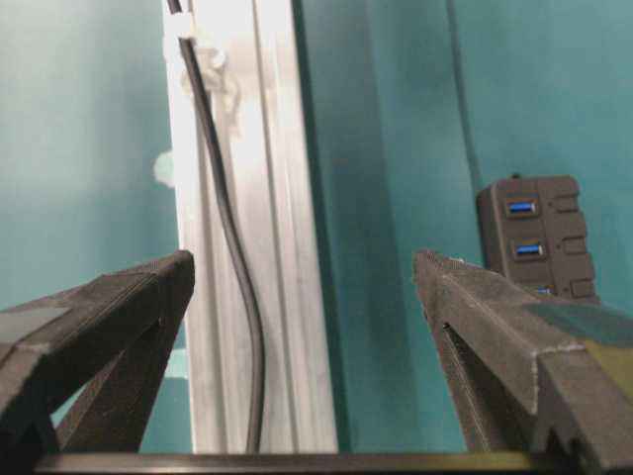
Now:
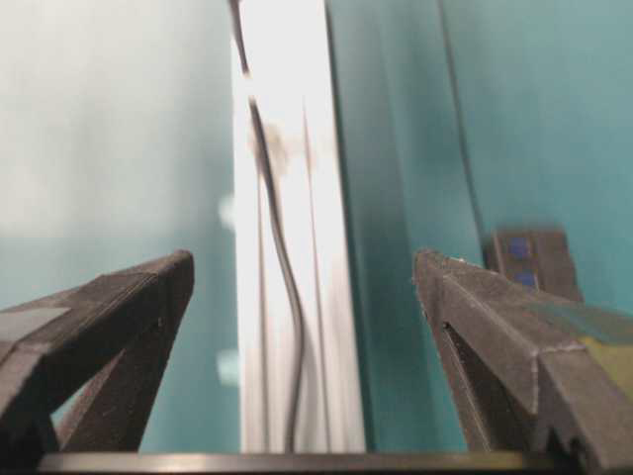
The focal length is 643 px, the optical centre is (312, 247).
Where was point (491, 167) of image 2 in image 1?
[488, 89]
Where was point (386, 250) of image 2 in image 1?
[361, 205]
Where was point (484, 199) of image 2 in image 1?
[479, 132]
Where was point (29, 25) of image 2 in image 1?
out of view
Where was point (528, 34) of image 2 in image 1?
out of view
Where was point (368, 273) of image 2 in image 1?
[340, 236]
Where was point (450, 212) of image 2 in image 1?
[438, 151]
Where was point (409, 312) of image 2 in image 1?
[389, 282]
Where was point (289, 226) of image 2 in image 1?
[241, 189]
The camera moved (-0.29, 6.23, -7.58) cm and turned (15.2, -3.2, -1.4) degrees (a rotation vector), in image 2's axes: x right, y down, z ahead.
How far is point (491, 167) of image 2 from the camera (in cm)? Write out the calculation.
In image 1: (488, 89)
Lens distortion: small
Without the rotation = (488, 89) rotated by (-15.2, 3.2, 1.4) degrees = (524, 266)
Disparity in y = 266 - 167 = 99 px
Pixels from centre = 266 - 247 = 19 px
Depth = (focal length · move down - pixels from centre · move ahead) / disparity = (643 · 6.23 - 19 · (-7.58)) / 99 = (4005.89 - (-144.02)) / 99 = 4149.91 / 99 = 41.9 cm
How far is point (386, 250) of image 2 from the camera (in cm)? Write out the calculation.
In image 1: (361, 205)
Lens distortion: small
Without the rotation = (361, 205) rotated by (-15.2, 3.2, 1.4) degrees = (398, 379)
Disparity in y = 379 - 250 = 129 px
Pixels from centre = 379 - 247 = 132 px
Depth = (focal length · move down - pixels from centre · move ahead) / disparity = (643 · 6.23 - 132 · (-7.58)) / 129 = (4005.89 - (-1000.56)) / 129 = 5006.45 / 129 = 38.8 cm
